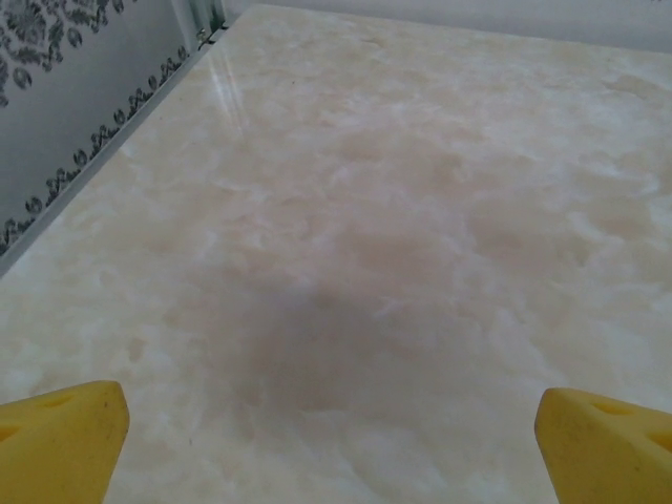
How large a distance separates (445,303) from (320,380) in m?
0.080

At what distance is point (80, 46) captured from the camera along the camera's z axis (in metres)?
0.343

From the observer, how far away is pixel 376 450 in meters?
0.187

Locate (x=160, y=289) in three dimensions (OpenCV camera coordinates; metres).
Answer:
(-0.100, 0.020, 0.243)

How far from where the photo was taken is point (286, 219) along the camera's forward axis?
0.267 meters

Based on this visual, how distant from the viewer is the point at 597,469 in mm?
74

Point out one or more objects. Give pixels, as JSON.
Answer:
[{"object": "metal frame rail", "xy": [112, 146]}]

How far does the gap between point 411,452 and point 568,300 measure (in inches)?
4.72

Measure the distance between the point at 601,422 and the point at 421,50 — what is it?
367 mm

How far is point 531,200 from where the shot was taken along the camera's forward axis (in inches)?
10.46

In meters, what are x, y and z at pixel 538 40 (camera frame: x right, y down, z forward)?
(0.188, -0.194, 0.368)

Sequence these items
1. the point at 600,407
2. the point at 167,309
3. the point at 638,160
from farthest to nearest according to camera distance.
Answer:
the point at 638,160 > the point at 167,309 > the point at 600,407

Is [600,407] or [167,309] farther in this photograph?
[167,309]

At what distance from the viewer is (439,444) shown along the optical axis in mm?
187

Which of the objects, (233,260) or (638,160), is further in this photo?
(638,160)

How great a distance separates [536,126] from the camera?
0.305 metres

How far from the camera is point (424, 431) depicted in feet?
0.627

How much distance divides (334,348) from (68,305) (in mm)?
158
